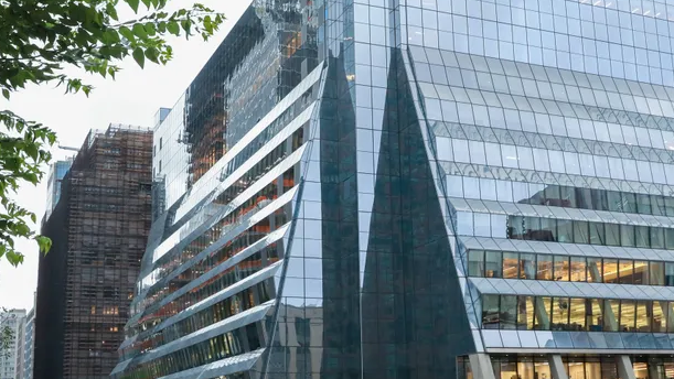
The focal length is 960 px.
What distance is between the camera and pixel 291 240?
75.3 m

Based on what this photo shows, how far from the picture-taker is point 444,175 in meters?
71.3

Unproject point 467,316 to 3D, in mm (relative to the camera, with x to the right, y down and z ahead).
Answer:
(9141, 8925, 66627)

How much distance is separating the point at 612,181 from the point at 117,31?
71.4m

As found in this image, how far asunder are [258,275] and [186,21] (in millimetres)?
68545

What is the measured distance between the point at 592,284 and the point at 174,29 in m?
65.1

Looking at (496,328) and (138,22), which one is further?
(496,328)

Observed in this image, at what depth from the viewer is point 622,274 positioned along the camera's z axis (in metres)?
73.4

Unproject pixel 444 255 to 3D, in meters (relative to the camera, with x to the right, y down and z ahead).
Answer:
(7.84, 4.80, 69.57)

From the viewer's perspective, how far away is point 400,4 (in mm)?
79152

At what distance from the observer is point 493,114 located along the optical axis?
76095 mm

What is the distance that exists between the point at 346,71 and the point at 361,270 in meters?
16.3

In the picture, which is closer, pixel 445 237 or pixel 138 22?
pixel 138 22

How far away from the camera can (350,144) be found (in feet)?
253

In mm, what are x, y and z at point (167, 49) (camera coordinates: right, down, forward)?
(-1911, -1586, 10924)

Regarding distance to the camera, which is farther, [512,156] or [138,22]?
[512,156]

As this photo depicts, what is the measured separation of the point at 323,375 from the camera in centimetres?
7428

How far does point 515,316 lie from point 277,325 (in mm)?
18402

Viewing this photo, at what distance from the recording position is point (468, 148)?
73.5m

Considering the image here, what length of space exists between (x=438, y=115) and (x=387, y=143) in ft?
17.7

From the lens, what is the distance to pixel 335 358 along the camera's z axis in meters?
74.8
